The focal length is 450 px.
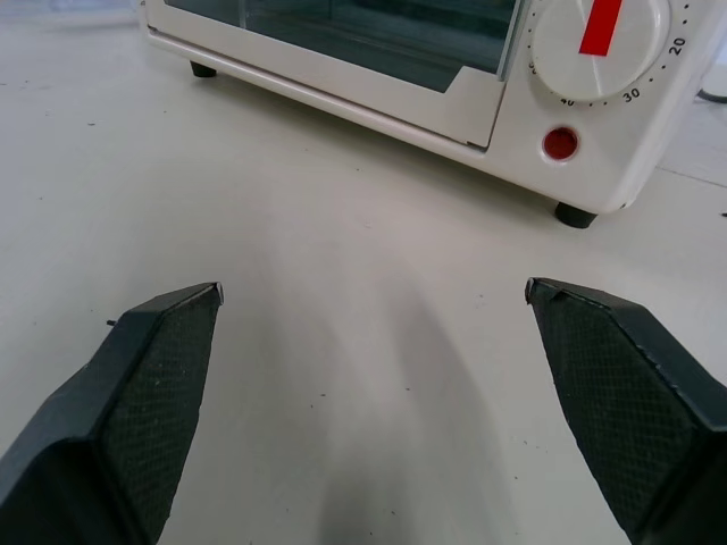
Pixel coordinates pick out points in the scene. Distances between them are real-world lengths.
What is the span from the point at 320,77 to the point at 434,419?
0.598ft

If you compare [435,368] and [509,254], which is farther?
[509,254]

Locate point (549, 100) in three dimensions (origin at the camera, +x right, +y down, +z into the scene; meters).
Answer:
(0.077, -0.069, 0.179)

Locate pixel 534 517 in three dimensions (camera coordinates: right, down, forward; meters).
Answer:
(0.043, 0.060, 0.108)

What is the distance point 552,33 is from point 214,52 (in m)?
0.202

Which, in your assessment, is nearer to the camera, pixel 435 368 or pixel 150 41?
pixel 435 368

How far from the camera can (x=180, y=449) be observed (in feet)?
0.248

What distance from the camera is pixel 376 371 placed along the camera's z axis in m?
0.141

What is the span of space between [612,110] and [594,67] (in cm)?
1.8

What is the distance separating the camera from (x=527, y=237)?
208 millimetres

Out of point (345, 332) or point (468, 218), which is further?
point (468, 218)

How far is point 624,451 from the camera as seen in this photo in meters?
0.068

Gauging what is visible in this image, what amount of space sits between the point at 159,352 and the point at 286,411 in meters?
0.064

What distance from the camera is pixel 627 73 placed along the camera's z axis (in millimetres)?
154

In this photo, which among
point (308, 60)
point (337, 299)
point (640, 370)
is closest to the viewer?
point (640, 370)

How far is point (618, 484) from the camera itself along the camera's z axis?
69 millimetres

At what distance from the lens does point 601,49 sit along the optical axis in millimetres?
155

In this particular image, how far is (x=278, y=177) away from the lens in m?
0.236

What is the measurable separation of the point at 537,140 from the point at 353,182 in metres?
0.092

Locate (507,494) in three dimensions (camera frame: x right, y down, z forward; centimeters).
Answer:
(3.8, 5.6, 11.2)

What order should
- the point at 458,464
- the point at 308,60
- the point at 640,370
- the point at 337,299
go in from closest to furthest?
the point at 640,370, the point at 458,464, the point at 337,299, the point at 308,60

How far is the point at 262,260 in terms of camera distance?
0.179 meters

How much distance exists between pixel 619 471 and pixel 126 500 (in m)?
0.073
